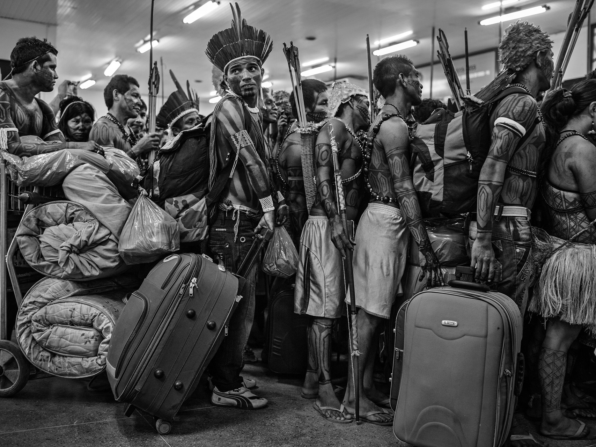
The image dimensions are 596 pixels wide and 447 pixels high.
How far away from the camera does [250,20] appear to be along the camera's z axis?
10.0 meters

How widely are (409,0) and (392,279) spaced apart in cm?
739

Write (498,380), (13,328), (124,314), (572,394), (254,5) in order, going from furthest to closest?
1. (254,5)
2. (13,328)
3. (572,394)
4. (124,314)
5. (498,380)

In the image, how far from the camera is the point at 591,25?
28.6ft

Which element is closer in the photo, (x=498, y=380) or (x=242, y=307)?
(x=498, y=380)

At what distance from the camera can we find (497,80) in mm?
2463

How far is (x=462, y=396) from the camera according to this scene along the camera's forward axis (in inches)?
77.3

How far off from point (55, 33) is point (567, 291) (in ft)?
32.6

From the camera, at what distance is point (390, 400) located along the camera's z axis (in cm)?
241

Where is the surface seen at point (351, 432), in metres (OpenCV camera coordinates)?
(0.25, 0.95, 2.41)

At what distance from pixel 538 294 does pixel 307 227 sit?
1.18 m

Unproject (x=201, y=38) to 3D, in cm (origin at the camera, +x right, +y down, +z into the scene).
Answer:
(-205, -393, 1120)

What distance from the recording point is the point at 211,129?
2.67 metres

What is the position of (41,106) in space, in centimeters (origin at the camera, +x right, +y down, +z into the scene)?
(-154, -70, 318)

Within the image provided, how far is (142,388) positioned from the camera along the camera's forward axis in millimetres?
2226

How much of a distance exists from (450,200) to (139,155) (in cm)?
234

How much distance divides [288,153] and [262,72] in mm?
560

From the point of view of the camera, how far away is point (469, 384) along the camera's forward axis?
77.0 inches

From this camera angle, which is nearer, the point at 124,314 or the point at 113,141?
the point at 124,314

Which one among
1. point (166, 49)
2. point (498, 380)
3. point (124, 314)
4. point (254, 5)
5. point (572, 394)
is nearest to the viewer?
point (498, 380)

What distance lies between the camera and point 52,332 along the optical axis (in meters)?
2.54

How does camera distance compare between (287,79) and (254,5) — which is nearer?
(254,5)

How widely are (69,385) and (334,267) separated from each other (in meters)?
1.61
